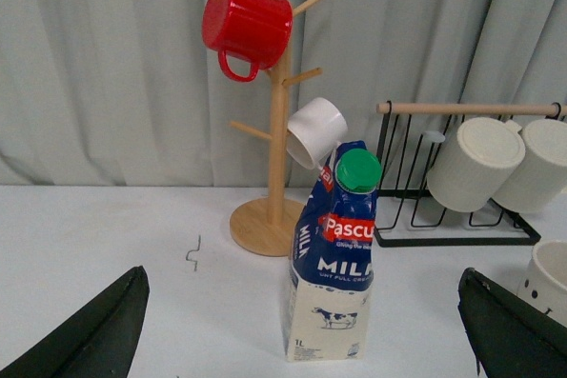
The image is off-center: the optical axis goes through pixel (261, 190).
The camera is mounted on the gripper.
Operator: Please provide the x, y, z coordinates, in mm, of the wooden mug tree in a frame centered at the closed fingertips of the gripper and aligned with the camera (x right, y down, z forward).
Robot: [-7, 24, 425]
